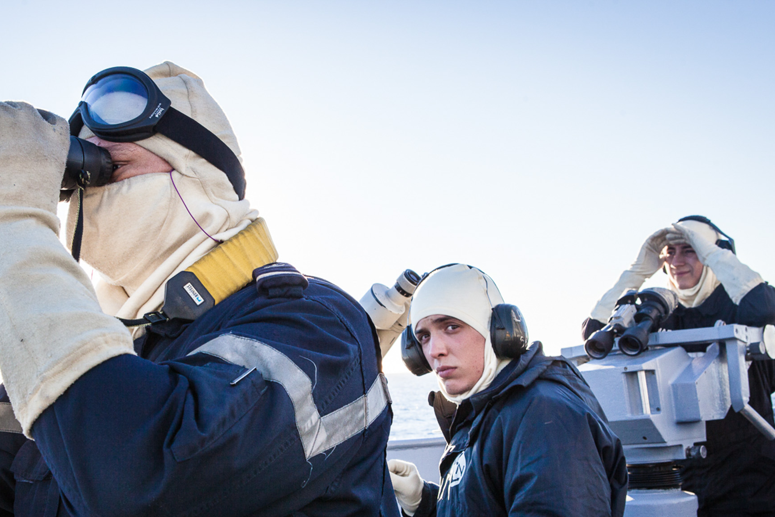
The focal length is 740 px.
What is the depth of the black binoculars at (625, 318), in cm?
272.5
